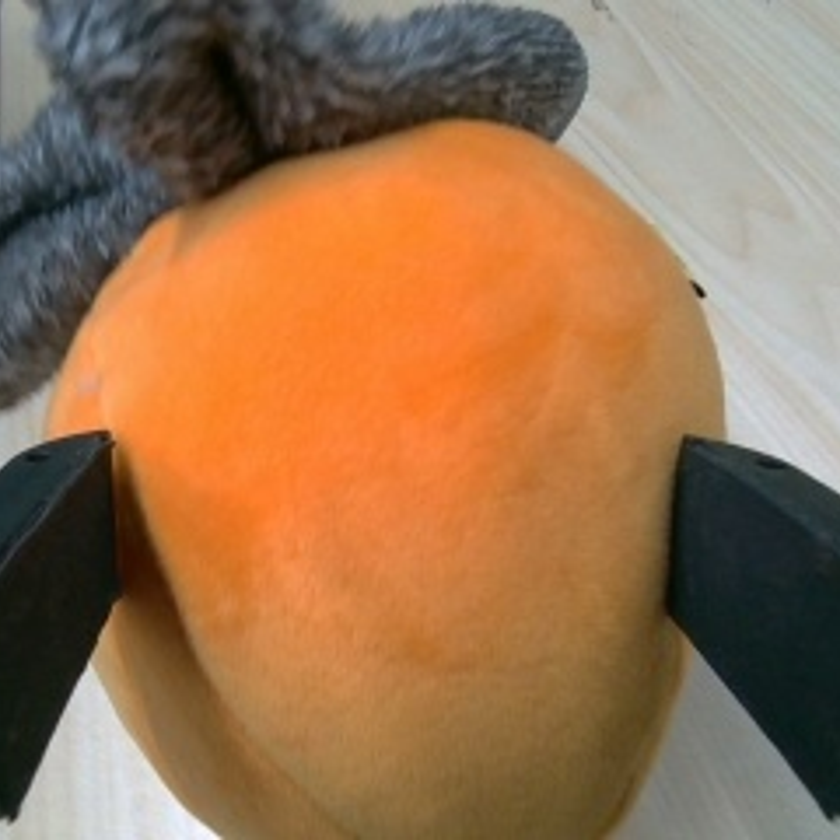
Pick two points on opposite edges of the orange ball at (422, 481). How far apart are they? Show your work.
True span ≈ 6.9 cm
Edges: (117, 481), (670, 481)
Span in the image = 670 − 117 = 553 px
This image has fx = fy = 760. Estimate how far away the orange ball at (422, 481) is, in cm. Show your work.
Distance = focal length × true span ÷ span in the image = 760 × 6.9 ÷ 553 = 9.5 cm
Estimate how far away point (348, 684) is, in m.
0.084
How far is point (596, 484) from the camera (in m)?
0.089
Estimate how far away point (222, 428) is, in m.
0.090
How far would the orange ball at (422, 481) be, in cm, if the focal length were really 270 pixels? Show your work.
Distance = focal length × true span ÷ span in the image = 270 × 6.9 ÷ 553 = 3.4 cm
